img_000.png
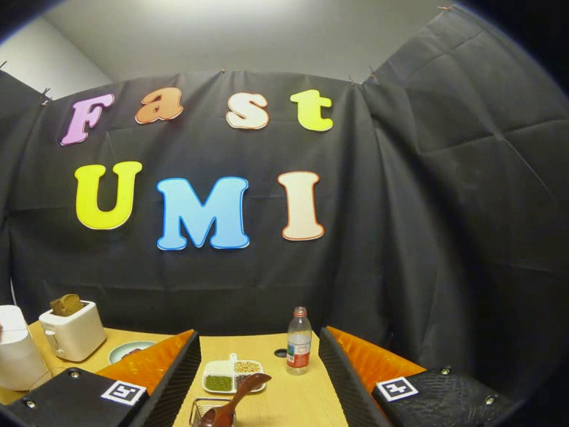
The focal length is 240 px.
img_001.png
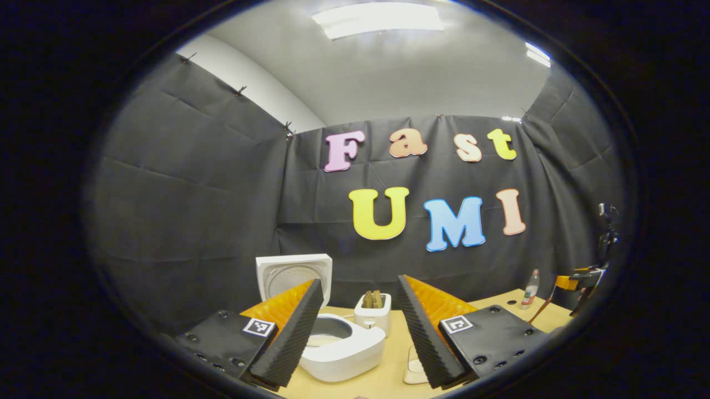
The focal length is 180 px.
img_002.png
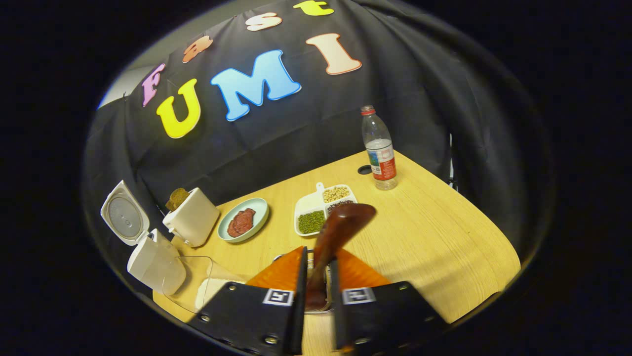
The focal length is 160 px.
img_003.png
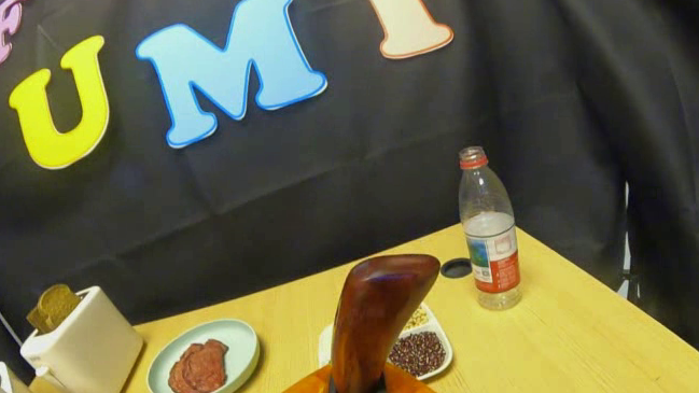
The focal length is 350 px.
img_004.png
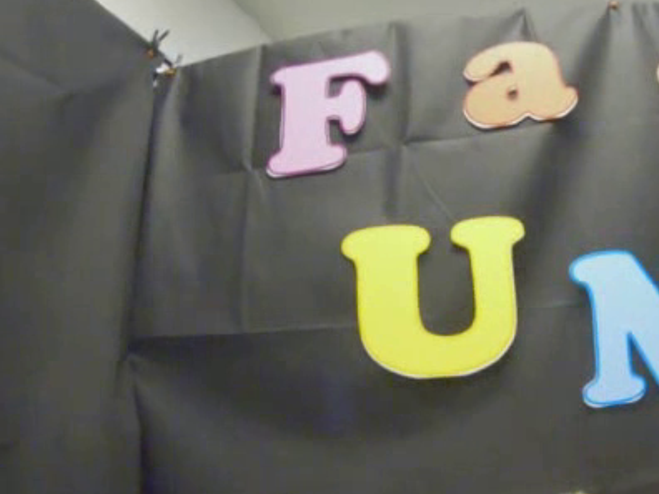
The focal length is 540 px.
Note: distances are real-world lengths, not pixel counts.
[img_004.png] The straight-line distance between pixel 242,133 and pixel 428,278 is 62.6 centimetres.
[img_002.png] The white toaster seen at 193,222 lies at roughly 42.5 centimetres from the camera.
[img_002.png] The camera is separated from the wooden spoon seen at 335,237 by 9.3 centimetres.
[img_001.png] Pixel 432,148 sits 105.7 centimetres from the camera.
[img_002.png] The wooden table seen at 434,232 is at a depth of 21.0 centimetres.
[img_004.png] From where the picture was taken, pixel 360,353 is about 104.3 centimetres away.
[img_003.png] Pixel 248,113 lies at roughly 65.2 centimetres from the camera.
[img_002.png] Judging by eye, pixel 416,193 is 31.3 centimetres from the camera.
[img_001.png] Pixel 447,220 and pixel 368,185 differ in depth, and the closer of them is pixel 447,220.
